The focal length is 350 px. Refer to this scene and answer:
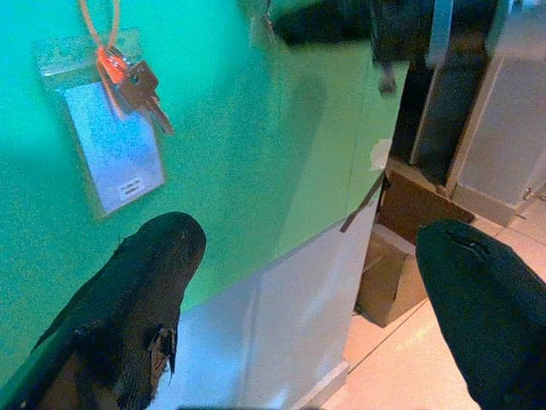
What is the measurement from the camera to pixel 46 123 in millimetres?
194

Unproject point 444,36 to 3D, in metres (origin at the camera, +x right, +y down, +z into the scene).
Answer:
(0.100, -0.100, 0.206)

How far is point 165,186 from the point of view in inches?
10.42

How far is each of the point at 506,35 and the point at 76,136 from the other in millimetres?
260

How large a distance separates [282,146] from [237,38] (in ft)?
0.362

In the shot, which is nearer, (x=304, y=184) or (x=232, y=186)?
(x=232, y=186)

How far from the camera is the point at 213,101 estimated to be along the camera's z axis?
25.8cm

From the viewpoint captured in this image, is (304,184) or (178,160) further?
(304,184)

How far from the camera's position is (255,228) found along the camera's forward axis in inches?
14.35

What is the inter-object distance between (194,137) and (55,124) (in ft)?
0.301

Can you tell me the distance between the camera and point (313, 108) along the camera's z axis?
1.092ft

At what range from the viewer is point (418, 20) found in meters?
0.205

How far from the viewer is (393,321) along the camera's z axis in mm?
1007

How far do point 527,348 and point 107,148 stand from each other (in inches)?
9.00

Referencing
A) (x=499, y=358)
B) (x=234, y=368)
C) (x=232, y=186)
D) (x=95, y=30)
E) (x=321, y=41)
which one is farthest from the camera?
(x=234, y=368)

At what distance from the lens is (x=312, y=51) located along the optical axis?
298 mm

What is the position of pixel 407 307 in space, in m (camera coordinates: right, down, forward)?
(0.389, 0.308, 1.029)

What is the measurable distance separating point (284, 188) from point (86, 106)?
20.5 cm

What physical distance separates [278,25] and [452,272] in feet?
0.775

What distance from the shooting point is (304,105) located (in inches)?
12.75

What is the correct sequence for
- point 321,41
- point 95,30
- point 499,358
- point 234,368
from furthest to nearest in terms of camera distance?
point 234,368
point 321,41
point 95,30
point 499,358

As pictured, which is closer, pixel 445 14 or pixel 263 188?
pixel 445 14

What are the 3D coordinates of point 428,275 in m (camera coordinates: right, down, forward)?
(0.040, 0.019, 0.092)
